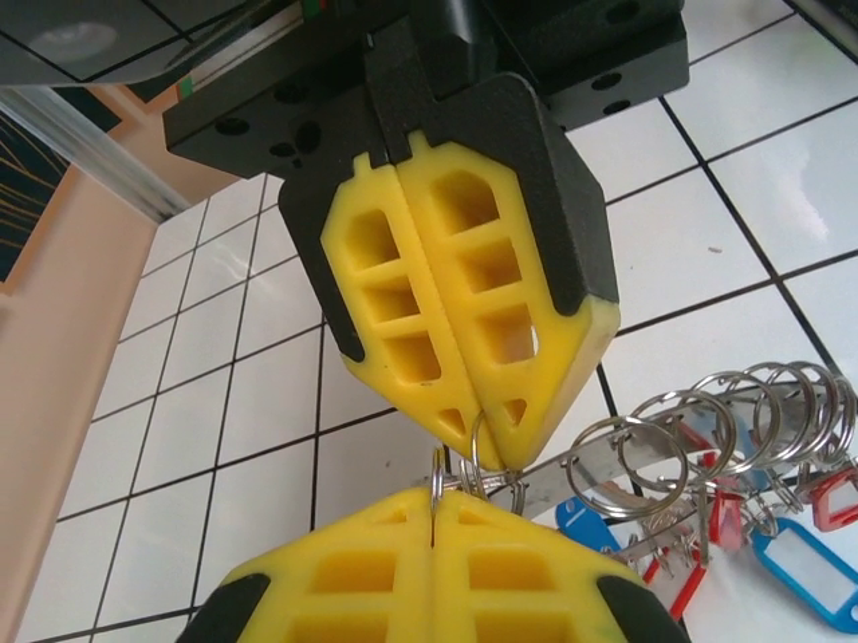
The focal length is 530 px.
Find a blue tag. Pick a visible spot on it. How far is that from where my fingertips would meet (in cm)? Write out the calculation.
Where the fingertips would meet: pixel (434, 517), depth ≈ 9.4 cm
Blue tag: pixel (806, 565), depth ≈ 21.0 cm
Ahead = object depth − fingertip depth = 21.0 − 9.4 = 11.6 cm
Right of the fingertips ≈ 15.1 cm
Down from the fingertips ≈ 6.3 cm
Distance = √(ahead² + right² + down²) = √(11.6² + 15.1² + 6.3²) = 20.1 cm
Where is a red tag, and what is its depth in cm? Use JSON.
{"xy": [675, 586], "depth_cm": 22.9}
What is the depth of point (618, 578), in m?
0.063
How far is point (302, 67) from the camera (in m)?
0.094
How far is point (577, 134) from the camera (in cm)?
40.5
